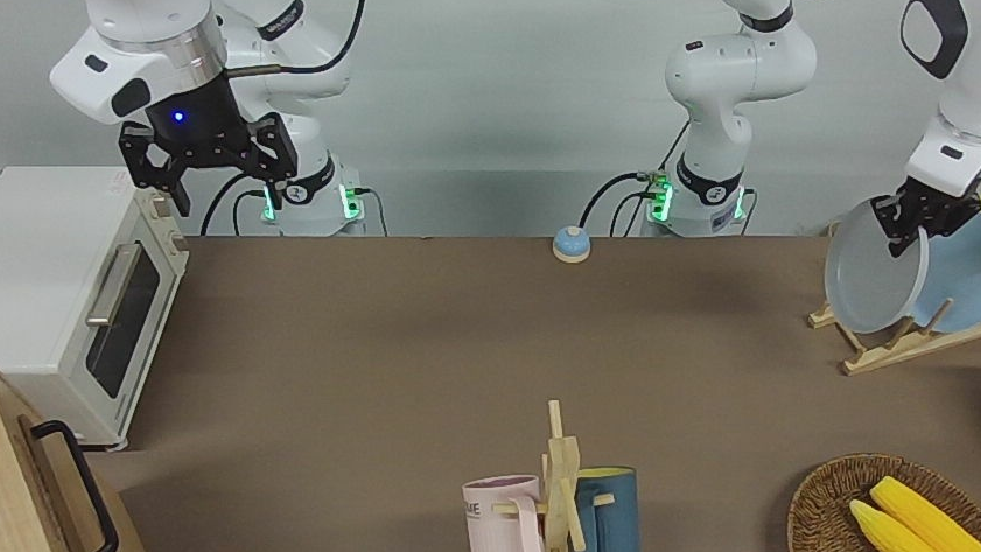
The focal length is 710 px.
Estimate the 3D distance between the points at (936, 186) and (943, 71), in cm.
11.6
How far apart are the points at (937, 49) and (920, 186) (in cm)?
15.8
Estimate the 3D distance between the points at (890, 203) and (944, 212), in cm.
6.4
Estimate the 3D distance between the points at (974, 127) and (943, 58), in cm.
7.8
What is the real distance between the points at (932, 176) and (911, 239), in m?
0.20
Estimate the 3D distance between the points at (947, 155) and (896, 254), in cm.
21.1
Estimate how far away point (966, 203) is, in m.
0.88
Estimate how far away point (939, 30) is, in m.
0.72
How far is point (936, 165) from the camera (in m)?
0.76
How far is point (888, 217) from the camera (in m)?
0.88
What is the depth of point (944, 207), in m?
0.86
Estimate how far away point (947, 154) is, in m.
0.76
